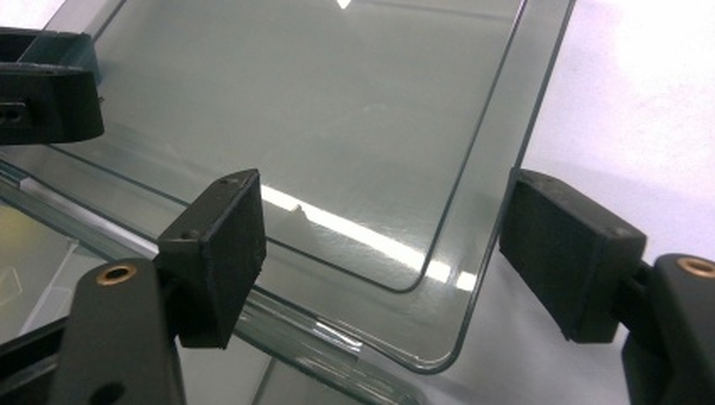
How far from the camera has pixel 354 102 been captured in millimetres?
130

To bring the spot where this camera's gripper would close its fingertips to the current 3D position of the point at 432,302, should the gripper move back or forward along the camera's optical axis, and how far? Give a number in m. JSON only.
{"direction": "back", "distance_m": 0.018}

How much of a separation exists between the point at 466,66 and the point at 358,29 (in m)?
0.051

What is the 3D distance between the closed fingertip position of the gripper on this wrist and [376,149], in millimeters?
24

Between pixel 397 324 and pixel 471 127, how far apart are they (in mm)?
63

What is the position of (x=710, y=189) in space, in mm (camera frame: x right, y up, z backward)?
(96, 3, -99)

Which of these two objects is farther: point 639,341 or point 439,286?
point 439,286

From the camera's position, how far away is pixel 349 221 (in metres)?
0.107

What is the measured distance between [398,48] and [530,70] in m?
0.047

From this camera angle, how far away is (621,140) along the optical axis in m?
0.110

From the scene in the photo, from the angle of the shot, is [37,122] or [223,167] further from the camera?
[223,167]

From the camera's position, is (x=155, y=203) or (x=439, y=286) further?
(x=155, y=203)

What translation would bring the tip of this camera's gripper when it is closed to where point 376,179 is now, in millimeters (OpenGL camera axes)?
(-3, 13, 0)

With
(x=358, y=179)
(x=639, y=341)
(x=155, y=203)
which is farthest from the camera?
(x=155, y=203)

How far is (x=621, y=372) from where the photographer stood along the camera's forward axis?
0.092 metres

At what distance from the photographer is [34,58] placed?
0.541 ft

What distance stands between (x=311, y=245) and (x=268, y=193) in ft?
0.088

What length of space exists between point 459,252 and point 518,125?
0.166ft

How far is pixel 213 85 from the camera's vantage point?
0.158 m

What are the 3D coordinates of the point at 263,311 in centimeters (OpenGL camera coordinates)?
(-2.6, -3.0, -10.1)

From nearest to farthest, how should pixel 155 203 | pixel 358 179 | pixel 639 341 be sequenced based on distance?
1. pixel 639 341
2. pixel 358 179
3. pixel 155 203

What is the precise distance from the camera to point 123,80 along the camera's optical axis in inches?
6.79

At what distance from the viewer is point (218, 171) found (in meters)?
0.134

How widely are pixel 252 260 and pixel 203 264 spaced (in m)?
0.020

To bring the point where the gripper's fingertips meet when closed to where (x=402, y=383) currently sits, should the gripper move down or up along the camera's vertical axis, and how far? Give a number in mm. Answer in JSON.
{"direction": "down", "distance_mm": 39}

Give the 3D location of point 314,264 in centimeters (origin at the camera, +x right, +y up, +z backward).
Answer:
(-1.2, -1.8, -10.5)

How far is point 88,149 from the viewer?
15.9cm
